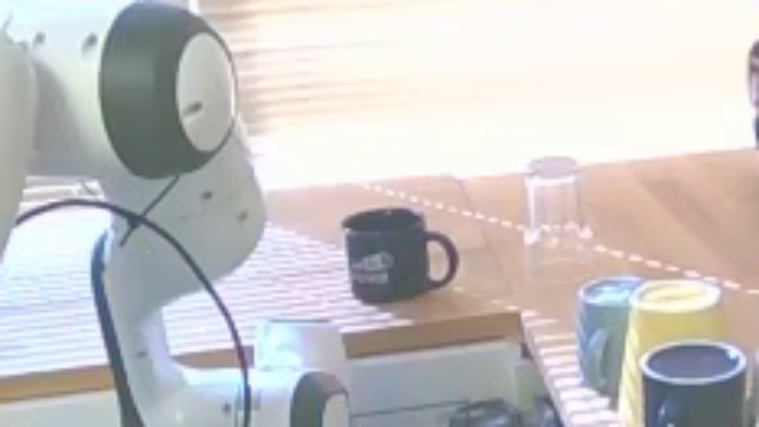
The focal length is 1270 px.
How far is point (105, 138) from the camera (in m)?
0.718
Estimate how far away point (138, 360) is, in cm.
100.4
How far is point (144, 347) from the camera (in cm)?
100.1
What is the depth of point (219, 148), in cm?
75.2
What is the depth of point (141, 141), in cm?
71.4
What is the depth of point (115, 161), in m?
0.731
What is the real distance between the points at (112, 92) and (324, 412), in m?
0.413
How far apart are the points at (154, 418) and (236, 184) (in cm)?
26.3
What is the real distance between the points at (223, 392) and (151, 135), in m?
0.380
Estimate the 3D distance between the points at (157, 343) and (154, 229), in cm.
17.0
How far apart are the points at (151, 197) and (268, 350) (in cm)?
26.9
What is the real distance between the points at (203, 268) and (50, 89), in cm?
22.0
